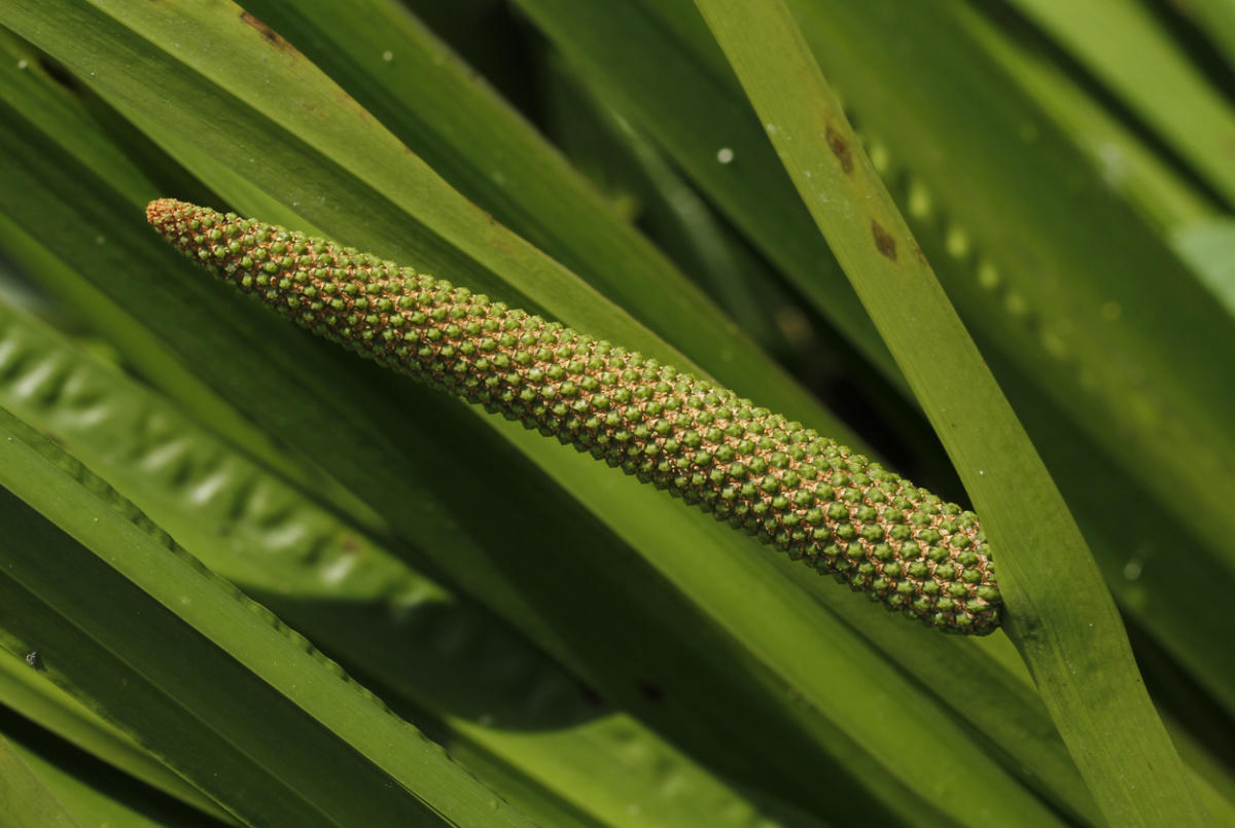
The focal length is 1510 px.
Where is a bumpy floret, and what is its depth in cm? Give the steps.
Pixel: (623, 415)
Endpoints: (153, 205), (999, 600)
Size in pixels = sqrt((999 - 153)^2 + (600 - 205)^2) = 934 px
Physical size: about 7.3 cm
Depth = focal length * physical size / size in pixels = 1510 * 7.3 / 934 = 11.8 cm
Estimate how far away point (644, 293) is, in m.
0.15
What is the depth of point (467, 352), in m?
0.12
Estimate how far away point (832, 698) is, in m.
0.15
